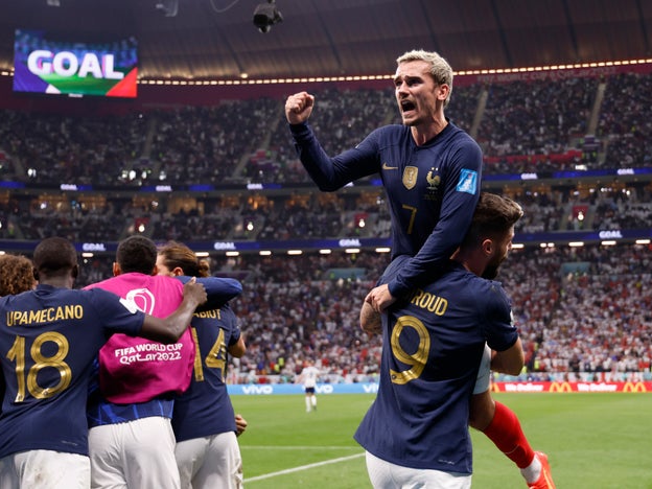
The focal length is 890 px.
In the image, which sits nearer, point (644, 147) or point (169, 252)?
point (169, 252)

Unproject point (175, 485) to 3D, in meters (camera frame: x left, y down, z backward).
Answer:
(1.01, 1.62, -5.95)

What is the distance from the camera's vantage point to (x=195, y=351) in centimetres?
659

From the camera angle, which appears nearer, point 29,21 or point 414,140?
point 414,140

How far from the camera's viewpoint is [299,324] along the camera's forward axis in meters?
53.2

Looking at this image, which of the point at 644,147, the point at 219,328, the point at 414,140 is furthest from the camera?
the point at 644,147

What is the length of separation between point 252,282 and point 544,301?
19.0 m

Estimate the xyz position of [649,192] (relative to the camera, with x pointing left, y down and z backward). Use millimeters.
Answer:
(-20377, -3259, -56070)

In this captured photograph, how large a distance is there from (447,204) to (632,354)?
42.4 meters

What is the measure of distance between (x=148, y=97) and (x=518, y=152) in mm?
27141

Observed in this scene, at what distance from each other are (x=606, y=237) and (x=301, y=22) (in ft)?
80.1

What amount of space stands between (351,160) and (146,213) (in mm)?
57601

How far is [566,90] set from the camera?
2325 inches

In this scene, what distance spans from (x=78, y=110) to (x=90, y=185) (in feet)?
26.5

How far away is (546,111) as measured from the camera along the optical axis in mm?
58077

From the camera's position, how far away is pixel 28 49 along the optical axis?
2280 inches

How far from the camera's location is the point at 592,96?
2311 inches

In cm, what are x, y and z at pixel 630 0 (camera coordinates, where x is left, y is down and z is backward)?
(-1866, -1494, -5449)

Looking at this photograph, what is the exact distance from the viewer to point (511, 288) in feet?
174

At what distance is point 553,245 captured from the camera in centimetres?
5526

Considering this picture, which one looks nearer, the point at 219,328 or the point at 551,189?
the point at 219,328

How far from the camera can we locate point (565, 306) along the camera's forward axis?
164 ft

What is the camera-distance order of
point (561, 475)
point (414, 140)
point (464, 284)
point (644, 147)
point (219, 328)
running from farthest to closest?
point (644, 147) → point (561, 475) → point (219, 328) → point (414, 140) → point (464, 284)
